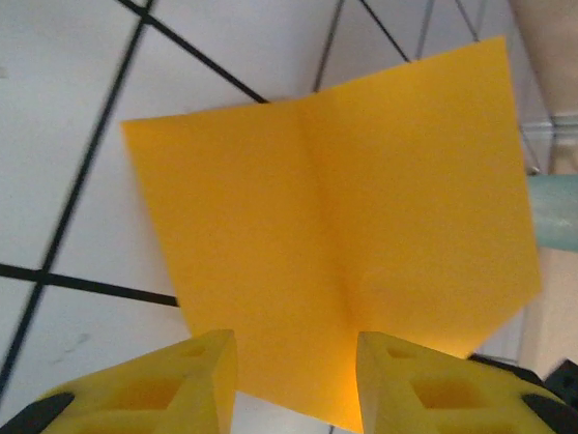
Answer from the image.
**How much space is there between your fingertips and the paper at pixel (351,208)? I need it in cm.**
12.5

